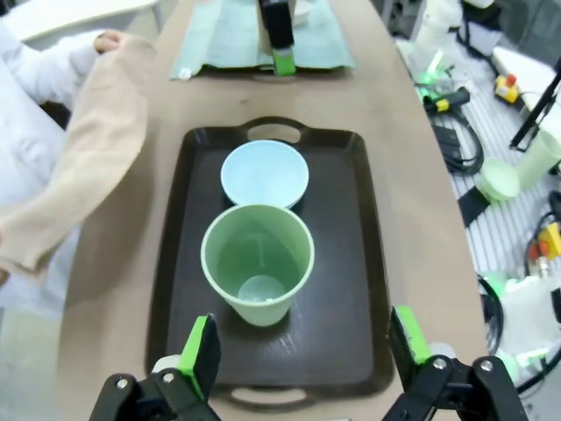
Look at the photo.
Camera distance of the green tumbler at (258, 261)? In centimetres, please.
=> Depth: 35.4 cm.
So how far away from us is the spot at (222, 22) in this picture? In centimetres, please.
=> Estimated at 68.0 cm.
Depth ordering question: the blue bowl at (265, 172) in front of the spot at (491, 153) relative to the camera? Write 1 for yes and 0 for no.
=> 1
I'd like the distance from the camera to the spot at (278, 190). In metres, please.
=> Roughly 0.393 m.
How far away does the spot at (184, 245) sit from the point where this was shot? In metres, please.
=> Close to 0.411 m.
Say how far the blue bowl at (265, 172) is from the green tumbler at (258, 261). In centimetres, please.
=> Approximately 12.0 cm.
